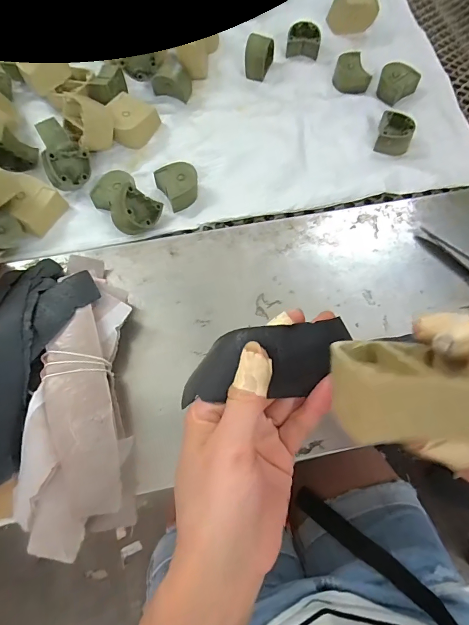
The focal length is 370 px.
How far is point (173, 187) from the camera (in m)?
0.401
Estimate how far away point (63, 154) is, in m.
0.395
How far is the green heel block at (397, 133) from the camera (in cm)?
44.7
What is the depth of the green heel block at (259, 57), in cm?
48.1
